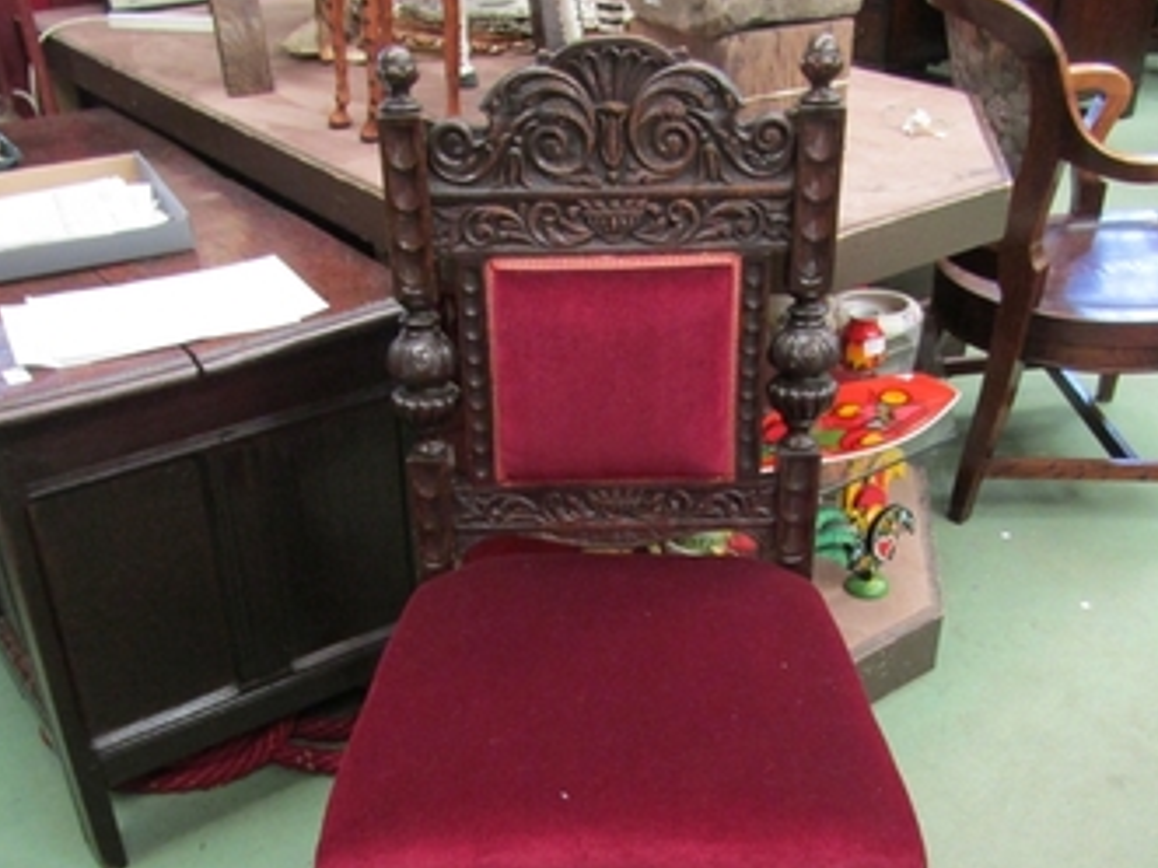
[request] Say whether the red velvet seat cushion seen at x=617, y=750 is located less than 60 centimetres from the camera that shot this. (yes/no)
[reply] No.
[request] Find the distance between the carved oak chair seen at x=579, y=586 and the camera. (in cm) Leave out the unit.
[reply] 169
[request] how far between the cardboard box seen at x=5, y=257 and the carved oak chair seen at x=579, y=586
(in cm) Leave out the unit.
[reply] 77
[request] Estimate how far from the lens the cardboard box seen at x=5, y=257 is. (in cm) Leave out the unit.
[reply] 190
[request] From the camera, how far is point x=92, y=390 (cm)? Leave out the unit.
[reply] 171
[request] I'd like the distance from the camera to point x=1044, y=477. (in cm) Leave out the unit.
[reply] 261
[request] In this picture, how far from the camera is point x=606, y=726 (cm)? Leave out the unit.
[reply] 152
